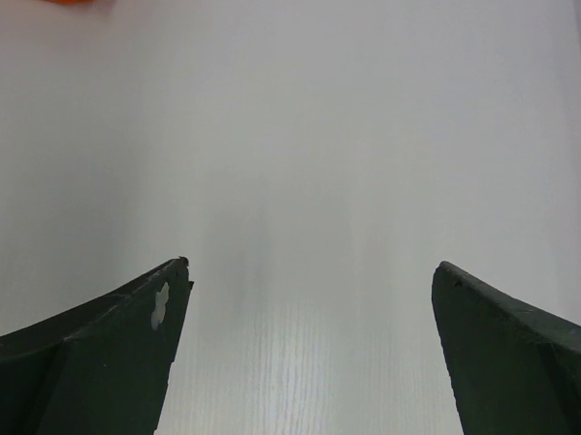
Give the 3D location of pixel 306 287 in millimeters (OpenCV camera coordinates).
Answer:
(13, 56, 338)

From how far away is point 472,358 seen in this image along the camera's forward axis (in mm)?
109

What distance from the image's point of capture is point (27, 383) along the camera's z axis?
6.8 cm

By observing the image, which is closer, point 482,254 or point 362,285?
point 362,285

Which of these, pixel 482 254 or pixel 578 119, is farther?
pixel 578 119

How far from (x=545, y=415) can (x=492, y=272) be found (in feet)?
1.264

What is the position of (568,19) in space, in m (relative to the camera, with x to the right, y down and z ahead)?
(0.417, -0.297, 0.605)

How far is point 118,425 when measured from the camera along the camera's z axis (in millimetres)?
99

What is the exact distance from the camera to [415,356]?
36.5 cm

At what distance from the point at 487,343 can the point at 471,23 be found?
51.8 centimetres

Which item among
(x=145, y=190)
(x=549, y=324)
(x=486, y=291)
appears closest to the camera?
(x=549, y=324)

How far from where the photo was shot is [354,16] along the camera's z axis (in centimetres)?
42.8

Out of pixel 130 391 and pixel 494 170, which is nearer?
pixel 130 391

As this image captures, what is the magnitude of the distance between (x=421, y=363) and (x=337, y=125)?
228 millimetres

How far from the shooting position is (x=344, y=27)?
41.9 cm

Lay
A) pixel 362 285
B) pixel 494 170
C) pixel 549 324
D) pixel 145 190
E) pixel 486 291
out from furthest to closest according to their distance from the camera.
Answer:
pixel 494 170 → pixel 362 285 → pixel 145 190 → pixel 486 291 → pixel 549 324

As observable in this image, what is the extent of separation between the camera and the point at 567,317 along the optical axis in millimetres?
455

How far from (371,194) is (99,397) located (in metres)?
0.322

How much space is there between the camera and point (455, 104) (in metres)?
0.459

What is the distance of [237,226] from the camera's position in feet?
1.073

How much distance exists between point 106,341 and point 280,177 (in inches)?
10.53

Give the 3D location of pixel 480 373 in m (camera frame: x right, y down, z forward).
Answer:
(0.048, 0.040, 0.104)

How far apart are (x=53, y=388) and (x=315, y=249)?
282 mm
